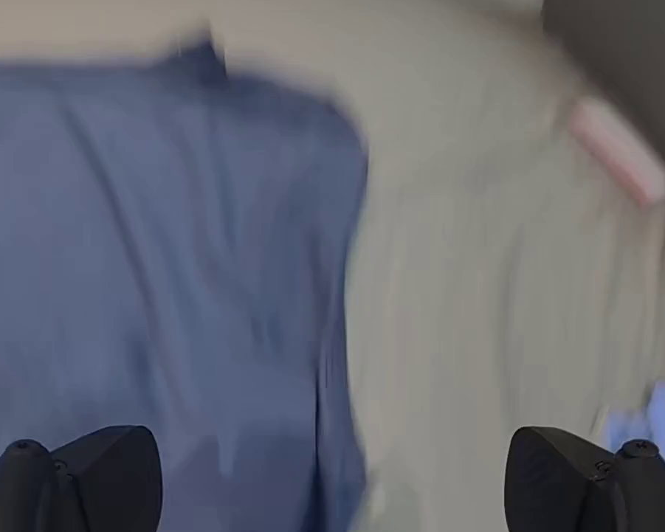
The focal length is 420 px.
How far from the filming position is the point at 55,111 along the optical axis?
37.6cm

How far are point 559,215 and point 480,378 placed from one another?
9.83 inches

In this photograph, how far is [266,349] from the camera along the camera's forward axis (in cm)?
27.9

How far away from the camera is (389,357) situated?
0.967 feet

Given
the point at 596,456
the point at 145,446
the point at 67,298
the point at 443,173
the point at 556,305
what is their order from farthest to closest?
the point at 443,173 > the point at 556,305 > the point at 67,298 > the point at 145,446 > the point at 596,456

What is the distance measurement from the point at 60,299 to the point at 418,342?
26.6 centimetres

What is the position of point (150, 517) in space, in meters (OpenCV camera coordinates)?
(-0.048, 0.067, 0.091)

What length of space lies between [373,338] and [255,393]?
94 millimetres

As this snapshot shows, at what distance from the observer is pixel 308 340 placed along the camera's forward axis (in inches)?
11.33

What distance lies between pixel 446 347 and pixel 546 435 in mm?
218

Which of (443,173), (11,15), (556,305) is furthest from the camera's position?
(11,15)

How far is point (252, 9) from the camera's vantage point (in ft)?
1.984

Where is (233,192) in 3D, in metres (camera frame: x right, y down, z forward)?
(-0.087, -0.064, 0.357)

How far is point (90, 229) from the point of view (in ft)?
0.993

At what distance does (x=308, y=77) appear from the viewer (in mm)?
495

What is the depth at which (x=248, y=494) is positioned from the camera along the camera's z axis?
221mm

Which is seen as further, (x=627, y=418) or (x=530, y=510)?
(x=627, y=418)

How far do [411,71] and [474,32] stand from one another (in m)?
0.340

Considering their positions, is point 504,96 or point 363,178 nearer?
point 363,178

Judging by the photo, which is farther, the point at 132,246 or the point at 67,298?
the point at 132,246

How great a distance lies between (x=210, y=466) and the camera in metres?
0.226

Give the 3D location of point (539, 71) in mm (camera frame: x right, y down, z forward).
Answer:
(419, -390, 719)

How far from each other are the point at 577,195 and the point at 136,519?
552 millimetres
